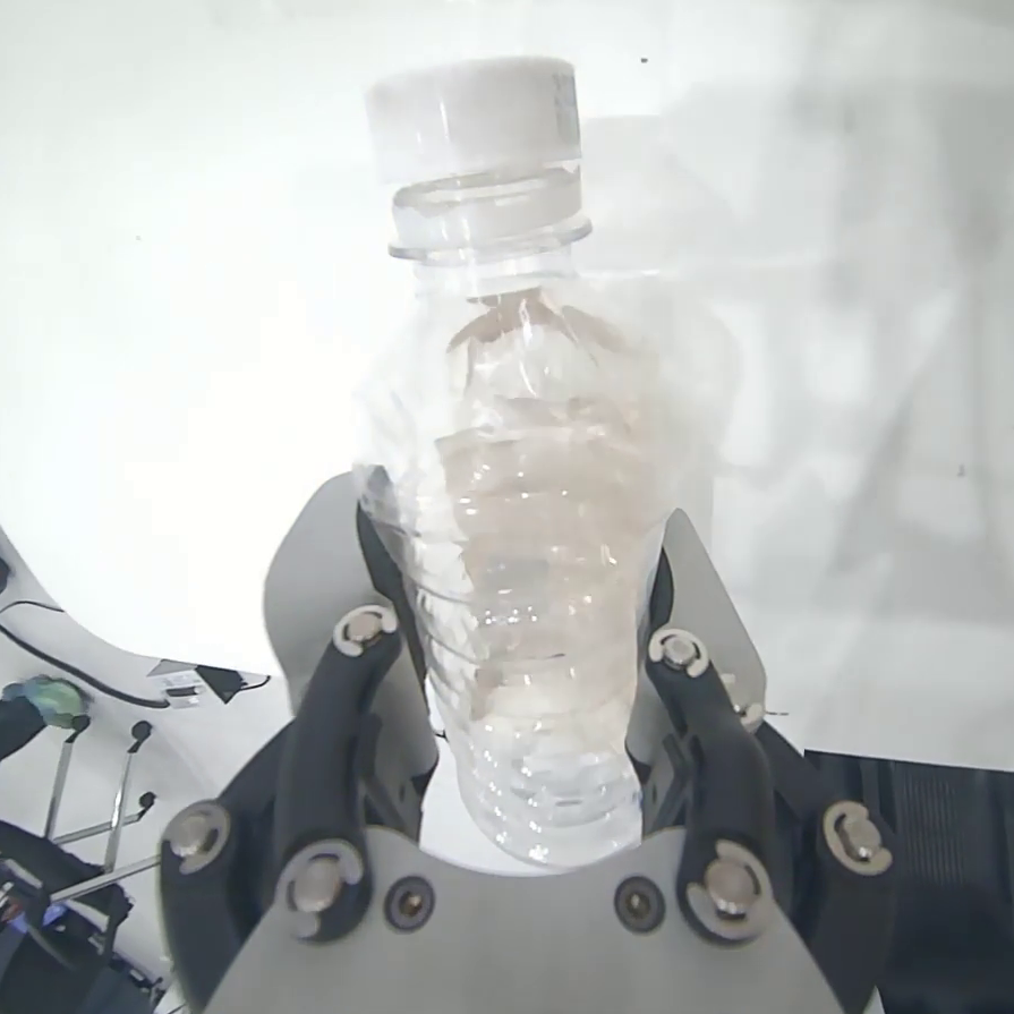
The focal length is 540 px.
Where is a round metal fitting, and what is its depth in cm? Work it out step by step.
Location: (361, 627)
Opposite edges: (335, 647), (390, 608)
Span in pixels = √((390 − 335)² + (647 − 608)²) = 67 px
Actual span ≈ 1.1 cm
Distance = focal length × actual span / span in pixels = 540 × 1.1 / 67 = 8.9 cm
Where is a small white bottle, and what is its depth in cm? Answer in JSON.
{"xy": [512, 485], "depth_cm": 9.3}
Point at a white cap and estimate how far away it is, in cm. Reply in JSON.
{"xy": [477, 116], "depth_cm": 7.6}
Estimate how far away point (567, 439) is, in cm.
9.3
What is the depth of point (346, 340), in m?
0.16
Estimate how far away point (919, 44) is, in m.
0.10
